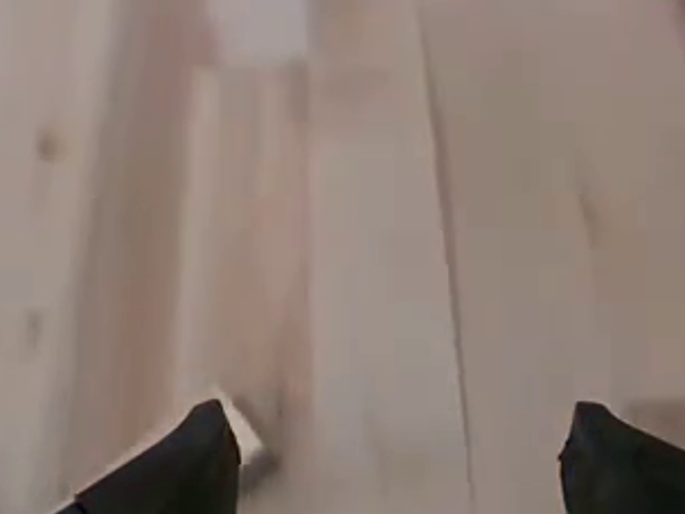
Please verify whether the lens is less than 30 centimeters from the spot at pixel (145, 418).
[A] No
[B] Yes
B
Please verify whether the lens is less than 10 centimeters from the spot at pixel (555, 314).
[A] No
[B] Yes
A
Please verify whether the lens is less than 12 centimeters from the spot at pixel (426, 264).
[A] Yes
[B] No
B
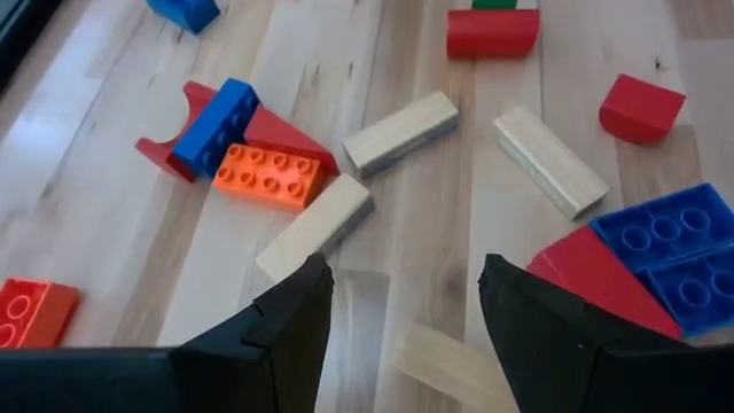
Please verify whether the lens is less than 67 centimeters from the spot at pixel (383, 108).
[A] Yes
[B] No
A
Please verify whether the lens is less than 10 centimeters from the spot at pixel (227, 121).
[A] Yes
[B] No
B
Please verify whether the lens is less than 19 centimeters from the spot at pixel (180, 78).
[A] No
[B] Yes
A
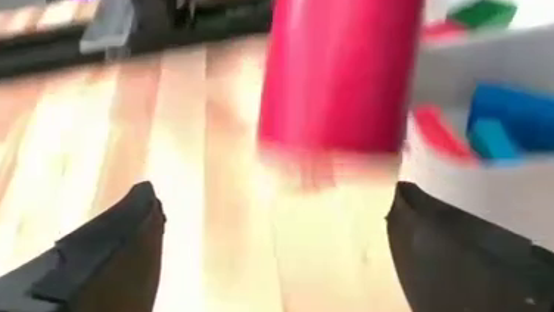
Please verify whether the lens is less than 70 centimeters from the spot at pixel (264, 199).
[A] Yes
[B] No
A
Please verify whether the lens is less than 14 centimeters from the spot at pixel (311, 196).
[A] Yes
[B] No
B
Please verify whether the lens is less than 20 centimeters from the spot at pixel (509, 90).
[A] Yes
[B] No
B
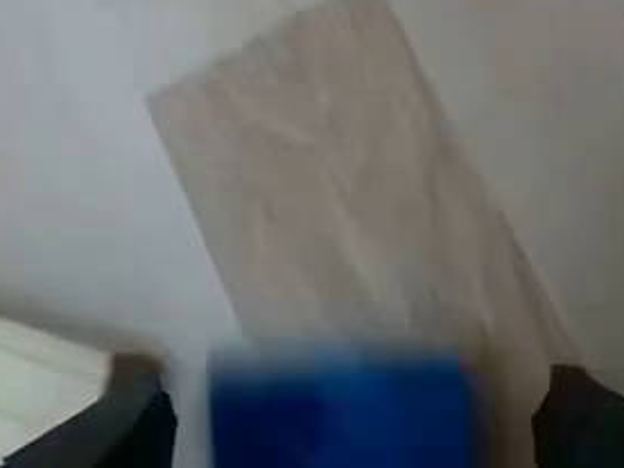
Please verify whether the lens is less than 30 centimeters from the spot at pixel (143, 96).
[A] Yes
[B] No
A
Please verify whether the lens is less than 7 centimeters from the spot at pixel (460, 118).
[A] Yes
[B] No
B
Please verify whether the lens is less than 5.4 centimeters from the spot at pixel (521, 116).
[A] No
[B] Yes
A
